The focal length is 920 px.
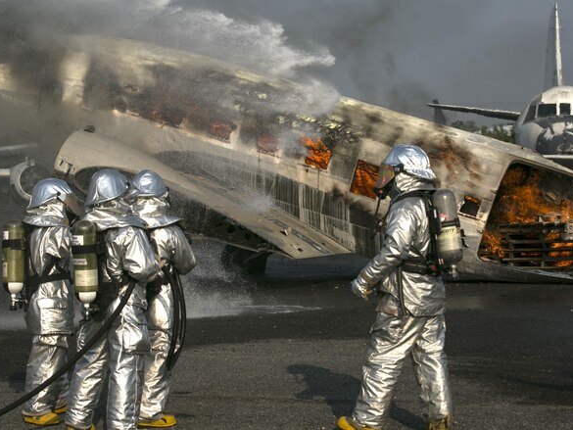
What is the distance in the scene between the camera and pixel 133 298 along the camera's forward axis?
7627 mm

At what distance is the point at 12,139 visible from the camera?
21.7 metres

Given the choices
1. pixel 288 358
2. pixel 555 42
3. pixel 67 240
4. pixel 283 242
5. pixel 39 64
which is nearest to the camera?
pixel 67 240

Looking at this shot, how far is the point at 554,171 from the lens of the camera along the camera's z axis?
1651cm

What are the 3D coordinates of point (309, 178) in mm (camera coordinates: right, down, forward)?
(424, -682, 17388)

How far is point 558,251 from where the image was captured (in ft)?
56.7

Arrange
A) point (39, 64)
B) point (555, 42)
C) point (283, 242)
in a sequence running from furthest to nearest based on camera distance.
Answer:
point (555, 42) > point (39, 64) > point (283, 242)

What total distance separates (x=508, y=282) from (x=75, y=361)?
1143 centimetres

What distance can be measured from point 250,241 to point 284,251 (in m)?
1.02

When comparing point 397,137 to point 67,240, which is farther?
point 397,137

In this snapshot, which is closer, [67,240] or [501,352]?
[67,240]

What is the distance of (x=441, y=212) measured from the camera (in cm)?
770

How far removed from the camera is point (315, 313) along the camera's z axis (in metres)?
14.5

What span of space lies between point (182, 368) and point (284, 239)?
604cm

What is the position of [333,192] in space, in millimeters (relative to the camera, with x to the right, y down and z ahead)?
(878, -421, 17244)

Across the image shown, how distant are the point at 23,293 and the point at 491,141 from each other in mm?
10334

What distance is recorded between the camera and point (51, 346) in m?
8.23

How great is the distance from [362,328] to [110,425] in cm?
625

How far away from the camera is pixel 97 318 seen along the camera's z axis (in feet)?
25.3

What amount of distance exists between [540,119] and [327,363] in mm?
19190

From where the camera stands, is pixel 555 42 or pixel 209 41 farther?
pixel 555 42

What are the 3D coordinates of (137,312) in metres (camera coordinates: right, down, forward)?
(-1.23, 0.81, 7.66)

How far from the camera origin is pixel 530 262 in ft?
57.1
